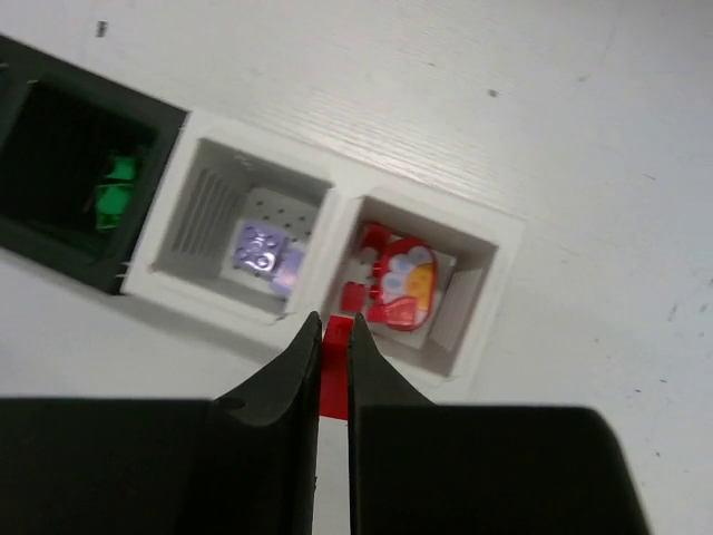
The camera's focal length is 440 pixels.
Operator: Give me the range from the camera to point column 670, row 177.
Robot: approximately 0.351 m
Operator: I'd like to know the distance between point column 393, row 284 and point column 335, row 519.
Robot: approximately 0.203 m
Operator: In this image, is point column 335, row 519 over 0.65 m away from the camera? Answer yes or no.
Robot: no
